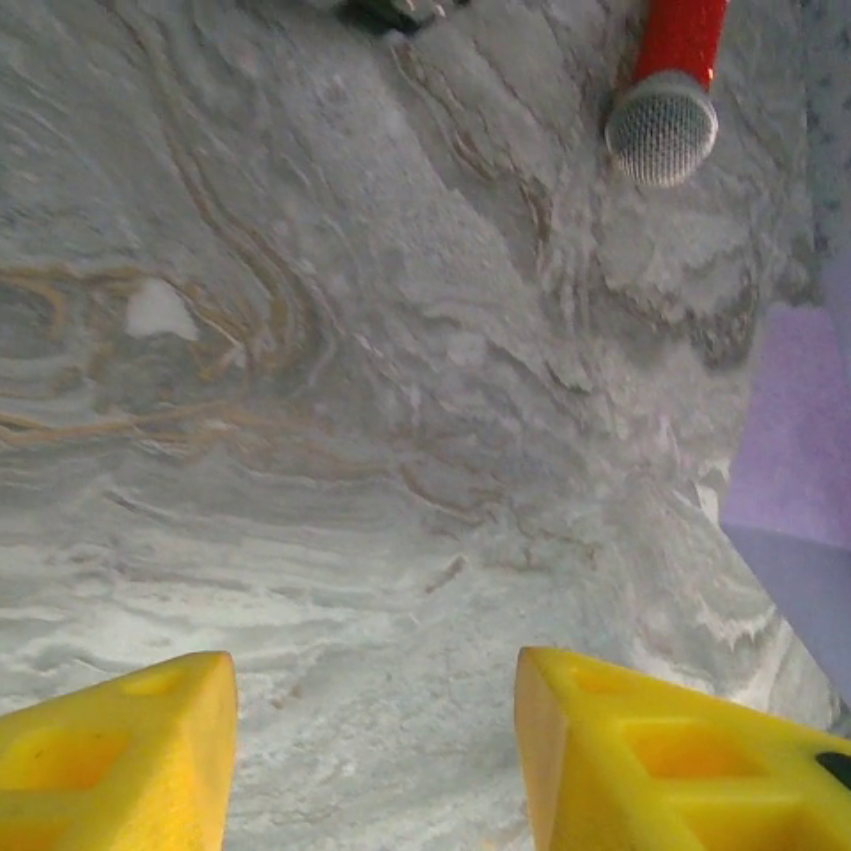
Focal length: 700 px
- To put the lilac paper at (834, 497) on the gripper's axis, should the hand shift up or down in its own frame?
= down
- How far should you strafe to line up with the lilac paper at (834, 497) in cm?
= 17.5 to the right
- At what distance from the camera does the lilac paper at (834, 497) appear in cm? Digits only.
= 26.0
